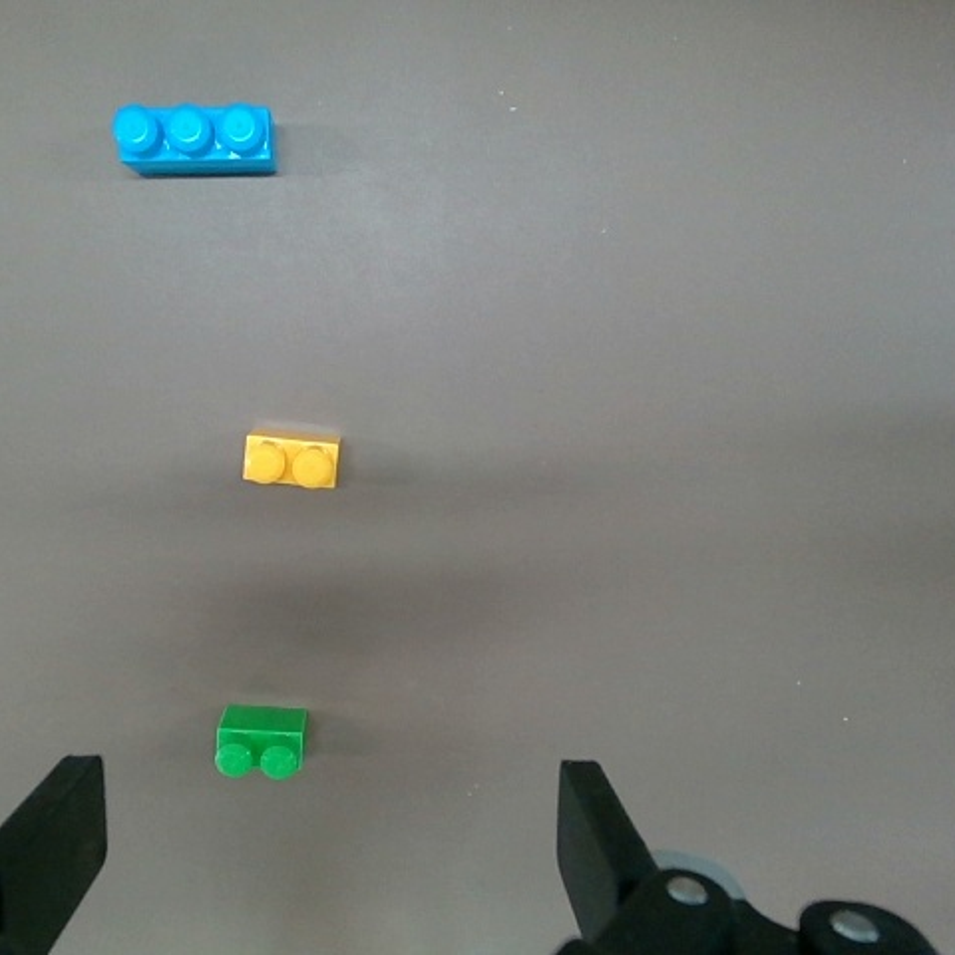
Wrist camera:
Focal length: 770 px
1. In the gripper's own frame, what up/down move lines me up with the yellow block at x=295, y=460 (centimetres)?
The TCP, moving up or down in the gripper's own frame to center on the yellow block at x=295, y=460, needs to go 4.8 cm up.
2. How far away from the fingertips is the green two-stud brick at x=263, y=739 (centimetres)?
From the end effector fingertips to the green two-stud brick at x=263, y=739 it is 42.3 cm.
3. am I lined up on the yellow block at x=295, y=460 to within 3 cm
no
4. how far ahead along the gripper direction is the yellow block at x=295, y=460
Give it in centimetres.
The fingertips would come level with the yellow block at x=295, y=460 after a forward move of 35.9 cm.
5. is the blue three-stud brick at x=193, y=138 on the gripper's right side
no
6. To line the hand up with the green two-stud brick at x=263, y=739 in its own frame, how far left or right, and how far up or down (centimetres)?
To line the gripper up with the green two-stud brick at x=263, y=739 in its own frame, it should move 7.8 cm left and 15.7 cm down.
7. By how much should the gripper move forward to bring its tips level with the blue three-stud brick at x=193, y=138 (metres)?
Depth-wise, along the approach, the blue three-stud brick at x=193, y=138 lies in front of the fingers by 0.326 m.
